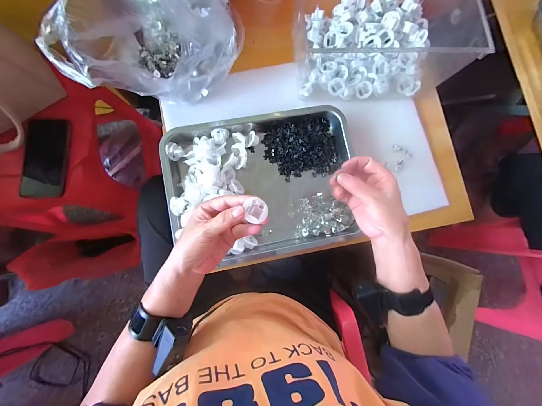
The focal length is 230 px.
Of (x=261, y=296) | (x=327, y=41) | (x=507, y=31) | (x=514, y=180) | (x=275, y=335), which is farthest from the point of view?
(x=514, y=180)

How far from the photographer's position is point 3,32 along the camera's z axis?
433mm

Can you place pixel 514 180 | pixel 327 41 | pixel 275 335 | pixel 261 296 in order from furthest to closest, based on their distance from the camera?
1. pixel 514 180
2. pixel 327 41
3. pixel 261 296
4. pixel 275 335

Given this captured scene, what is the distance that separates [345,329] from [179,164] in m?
0.481

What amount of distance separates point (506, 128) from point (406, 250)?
4.180 feet

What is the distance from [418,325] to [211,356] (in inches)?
11.90

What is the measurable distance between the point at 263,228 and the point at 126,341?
0.276 meters

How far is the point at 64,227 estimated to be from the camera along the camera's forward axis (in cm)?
97.3

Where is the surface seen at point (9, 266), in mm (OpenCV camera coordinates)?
(-751, 184, 662)

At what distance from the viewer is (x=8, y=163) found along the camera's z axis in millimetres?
550

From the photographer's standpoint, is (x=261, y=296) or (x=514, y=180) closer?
(x=261, y=296)

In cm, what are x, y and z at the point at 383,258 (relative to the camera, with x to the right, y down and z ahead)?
(17.4, 8.6, 35.5)

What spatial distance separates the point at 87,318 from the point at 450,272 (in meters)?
1.468

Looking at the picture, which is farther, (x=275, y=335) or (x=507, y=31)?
(x=507, y=31)

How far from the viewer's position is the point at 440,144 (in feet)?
1.777

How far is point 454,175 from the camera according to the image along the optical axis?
1.744 feet

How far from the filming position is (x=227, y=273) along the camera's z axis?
593 millimetres

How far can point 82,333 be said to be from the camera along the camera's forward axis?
105.5cm

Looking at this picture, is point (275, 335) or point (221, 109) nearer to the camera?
point (275, 335)

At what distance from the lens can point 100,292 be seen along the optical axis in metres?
1.100

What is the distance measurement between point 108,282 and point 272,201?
111.2cm

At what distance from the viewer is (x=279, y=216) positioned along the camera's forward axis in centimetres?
47.5

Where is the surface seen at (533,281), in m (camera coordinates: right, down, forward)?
(0.808, 0.241, 0.709)
